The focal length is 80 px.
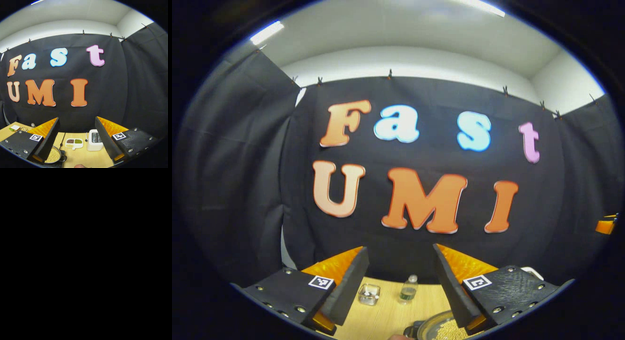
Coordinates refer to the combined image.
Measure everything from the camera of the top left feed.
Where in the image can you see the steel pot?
(53, 155)

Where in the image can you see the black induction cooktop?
[62,152]

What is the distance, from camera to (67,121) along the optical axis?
0.636 meters

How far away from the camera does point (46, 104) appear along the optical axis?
0.605 metres

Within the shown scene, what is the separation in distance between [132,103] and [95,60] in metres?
0.574

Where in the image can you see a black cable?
(61, 141)

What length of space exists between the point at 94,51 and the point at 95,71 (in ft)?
0.607

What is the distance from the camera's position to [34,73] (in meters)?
0.542

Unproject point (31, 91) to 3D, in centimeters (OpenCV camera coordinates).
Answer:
(-48.1, 7.5, 56.1)

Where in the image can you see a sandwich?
(15, 128)

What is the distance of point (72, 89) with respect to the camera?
0.571 metres

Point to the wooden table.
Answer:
(87,158)

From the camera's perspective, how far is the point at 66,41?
21.24 inches

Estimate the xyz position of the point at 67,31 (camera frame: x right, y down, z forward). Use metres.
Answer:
(-0.148, -0.593, 0.549)

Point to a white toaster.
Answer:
[94,140]

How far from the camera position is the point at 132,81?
22.81 inches

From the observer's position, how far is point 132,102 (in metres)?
0.598

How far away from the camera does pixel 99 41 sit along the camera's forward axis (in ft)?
1.803

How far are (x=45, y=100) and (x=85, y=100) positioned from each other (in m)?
0.352

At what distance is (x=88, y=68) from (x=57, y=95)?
350 mm
